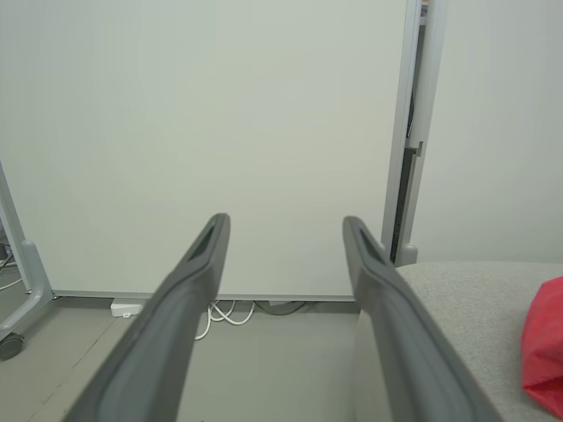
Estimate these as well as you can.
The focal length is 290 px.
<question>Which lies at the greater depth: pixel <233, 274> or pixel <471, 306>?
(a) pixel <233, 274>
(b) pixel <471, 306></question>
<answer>(a)</answer>
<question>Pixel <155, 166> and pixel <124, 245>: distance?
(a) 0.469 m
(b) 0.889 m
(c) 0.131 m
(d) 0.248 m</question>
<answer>(d)</answer>
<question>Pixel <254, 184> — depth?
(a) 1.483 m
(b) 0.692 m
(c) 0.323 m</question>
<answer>(b)</answer>
